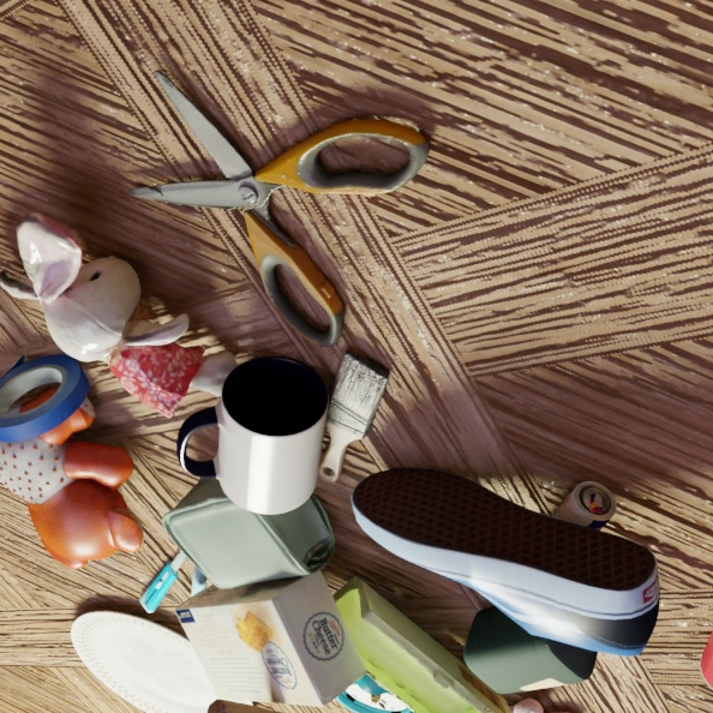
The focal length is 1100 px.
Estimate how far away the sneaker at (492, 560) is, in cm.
80.3
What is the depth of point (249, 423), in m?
0.796
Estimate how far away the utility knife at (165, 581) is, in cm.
113.5
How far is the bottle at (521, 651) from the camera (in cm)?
89.1
